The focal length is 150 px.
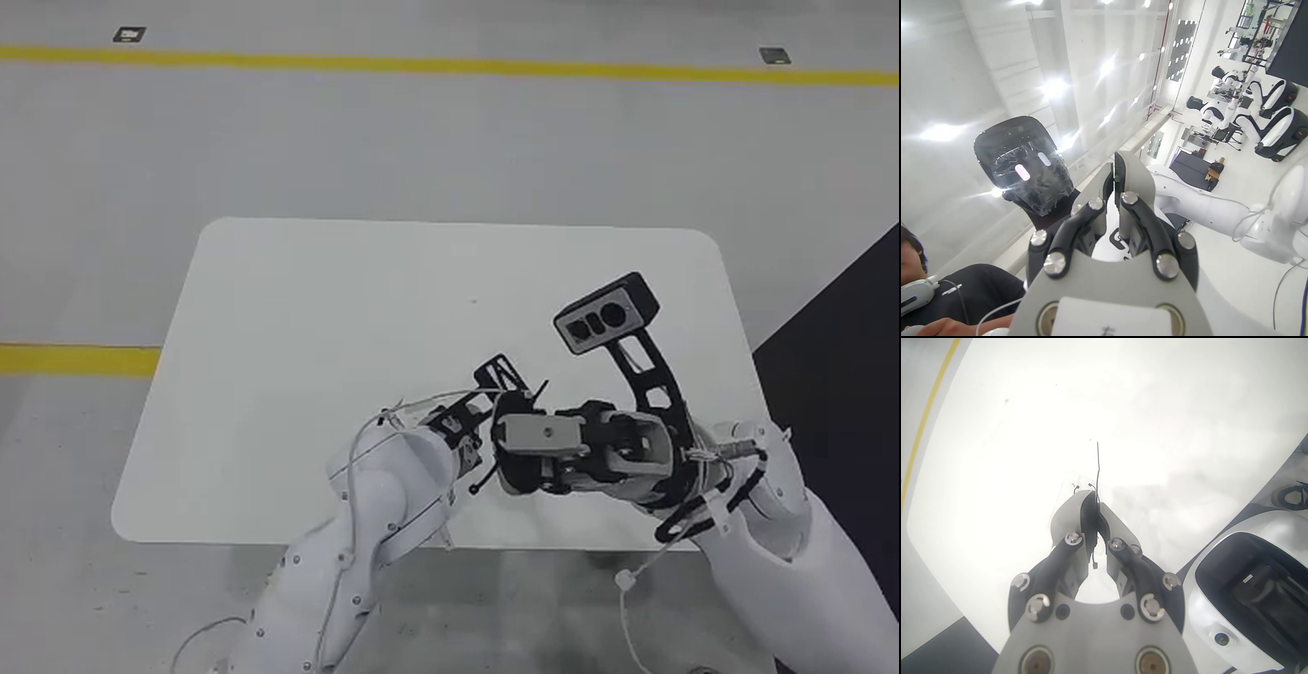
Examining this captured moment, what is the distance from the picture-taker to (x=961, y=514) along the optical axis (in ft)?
1.067

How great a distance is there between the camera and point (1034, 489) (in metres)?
0.271

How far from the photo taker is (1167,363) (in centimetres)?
20.1

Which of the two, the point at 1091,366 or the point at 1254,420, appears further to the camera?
the point at 1091,366

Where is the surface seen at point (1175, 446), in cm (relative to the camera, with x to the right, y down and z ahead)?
(9.9, -8.1, 21.1)

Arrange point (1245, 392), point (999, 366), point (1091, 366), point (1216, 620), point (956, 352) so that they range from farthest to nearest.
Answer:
point (956, 352) → point (1216, 620) → point (999, 366) → point (1091, 366) → point (1245, 392)

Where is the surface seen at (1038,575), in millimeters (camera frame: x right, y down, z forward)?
(-33, 35, 75)

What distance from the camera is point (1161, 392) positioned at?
0.681ft

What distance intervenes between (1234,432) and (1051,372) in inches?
11.51

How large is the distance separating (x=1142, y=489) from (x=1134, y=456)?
0.049m

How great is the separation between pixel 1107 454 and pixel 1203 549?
19.7cm

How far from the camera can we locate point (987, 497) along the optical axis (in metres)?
0.300

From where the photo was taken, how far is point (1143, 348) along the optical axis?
205 millimetres

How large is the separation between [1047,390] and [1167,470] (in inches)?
9.27

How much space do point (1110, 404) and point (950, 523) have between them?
0.446 metres

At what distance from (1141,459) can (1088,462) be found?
0.081 metres

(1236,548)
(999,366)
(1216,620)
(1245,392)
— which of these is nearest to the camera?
(1245,392)

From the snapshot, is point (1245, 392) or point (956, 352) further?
point (956, 352)

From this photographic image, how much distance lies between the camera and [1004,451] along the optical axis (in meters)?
0.278

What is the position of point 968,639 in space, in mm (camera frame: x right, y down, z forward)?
(-1026, 1015, 1003)

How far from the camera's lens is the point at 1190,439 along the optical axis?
20.6 centimetres

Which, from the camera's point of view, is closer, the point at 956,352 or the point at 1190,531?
the point at 1190,531

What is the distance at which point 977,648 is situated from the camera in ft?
3.273
